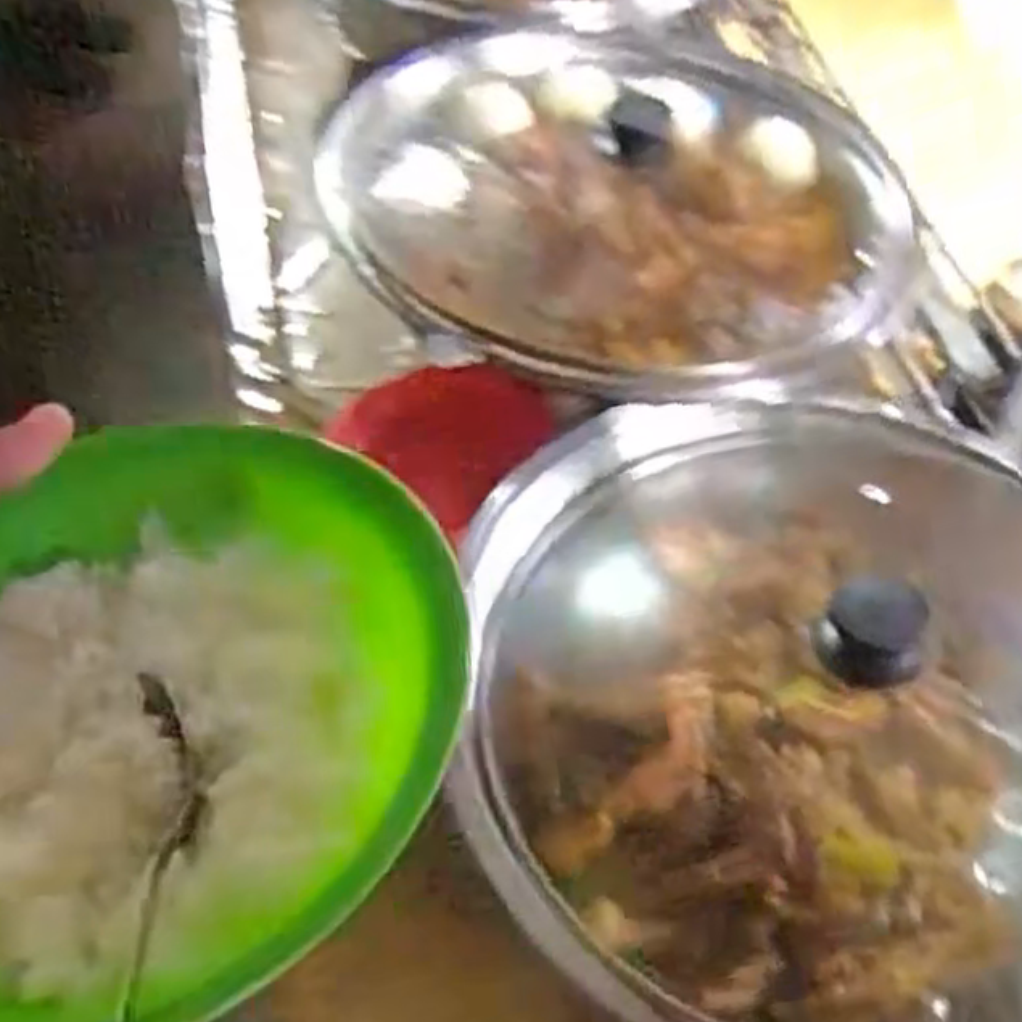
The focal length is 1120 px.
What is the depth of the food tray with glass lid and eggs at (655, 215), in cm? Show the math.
Opposite edges: (317, 151), (913, 283)
Actual span ≈ 34.8 cm
Span in the image = √((913 - 317)² + (283 - 151)²) = 610 px
Distance = focal length · actual span / span in the image = 1120 · 34.8 / 610 = 63.9 cm
